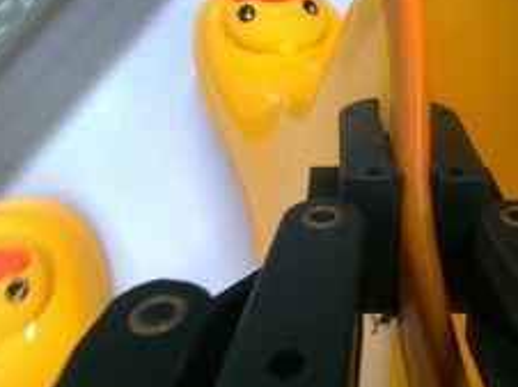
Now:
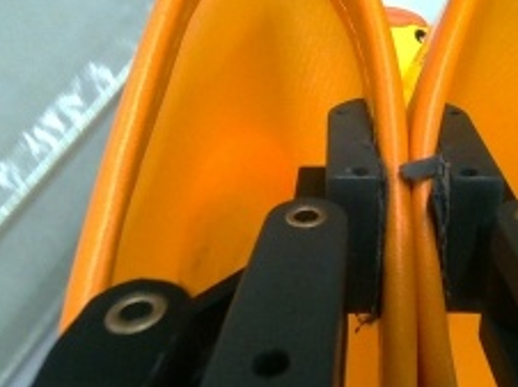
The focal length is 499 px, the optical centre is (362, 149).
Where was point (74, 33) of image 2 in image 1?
out of view
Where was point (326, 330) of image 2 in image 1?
on the gripper
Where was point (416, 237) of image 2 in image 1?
moved
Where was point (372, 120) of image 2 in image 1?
moved
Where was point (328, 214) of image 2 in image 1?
on the gripper
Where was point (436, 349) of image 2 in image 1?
moved
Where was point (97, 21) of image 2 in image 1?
out of view
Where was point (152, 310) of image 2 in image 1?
on the gripper
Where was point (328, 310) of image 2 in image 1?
on the gripper
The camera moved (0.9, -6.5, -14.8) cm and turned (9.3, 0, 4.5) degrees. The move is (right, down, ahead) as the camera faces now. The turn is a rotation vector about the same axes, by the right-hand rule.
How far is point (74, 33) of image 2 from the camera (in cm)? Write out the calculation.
Same point in image 1: out of view, so can't triangulate
Estimated depth ≈ 45.2 cm
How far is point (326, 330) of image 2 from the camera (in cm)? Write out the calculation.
Same point in image 1: it moves with the camera, so can't triangulate
Estimated depth ≈ 5.5 cm
